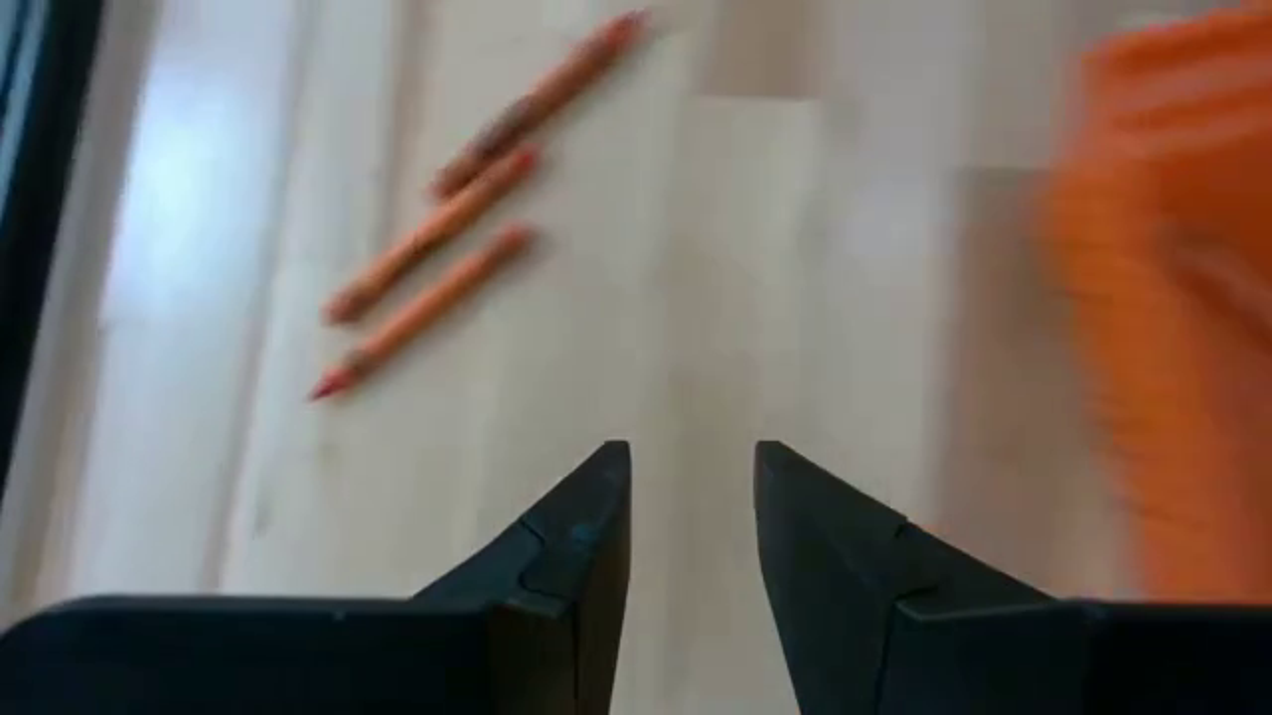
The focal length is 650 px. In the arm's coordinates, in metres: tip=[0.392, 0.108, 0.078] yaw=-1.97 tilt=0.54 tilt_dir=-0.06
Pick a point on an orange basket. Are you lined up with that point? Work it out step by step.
Orange basket: pixel (1203, 120)
Where the gripper would land: (731, 470)
Error right in the image ≈ 0.120 m
Error up in the image ≈ 0.084 m
Image right, in the arm's axes = (cos(yaw), sin(yaw)) = (cos(-1.97), sin(-1.97)) = (-0.389, -0.921)
Image up, in the arm's axes = (-sin(yaw), cos(yaw)) = (0.921, -0.389)
Move = error right × image right + error up × image up = 0.120 × (-0.389, -0.921) + 0.084 × (0.921, -0.389) = (0.031, -0.143) m
New position = tip + move = (0.392, 0.108) + (0.031, -0.143) = (0.423, -0.035) m
Length of the move = √(0.031² + (-0.143)²) = 0.146 m
Lined up (within 0.02 m)? 0.146 ≥ 0.02, so no
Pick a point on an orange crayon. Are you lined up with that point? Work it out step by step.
Orange crayon: pixel (466, 277)
Where the gripper would land: (731, 470)
Error right in the image ≈ -0.081 m
Error up in the image ≈ 0.061 m
Image right, in the arm's axes = (cos(yaw), sin(yaw)) = (cos(-1.97), sin(-1.97)) = (-0.389, -0.921)
Image up, in the arm's axes = (-sin(yaw), cos(yaw)) = (0.921, -0.389)
Move = error right × image right + error up × image up = -0.081 × (-0.389, -0.921) + 0.061 × (0.921, -0.389) = (0.088, 0.051) m
New position = tip + move = (0.392, 0.108) + (0.088, 0.051) = (0.480, 0.159) m
Length of the move = √(0.088² + 0.051²) = 0.102 m
Lined up (within 0.02 m)? 0.102 ≥ 0.02, so no
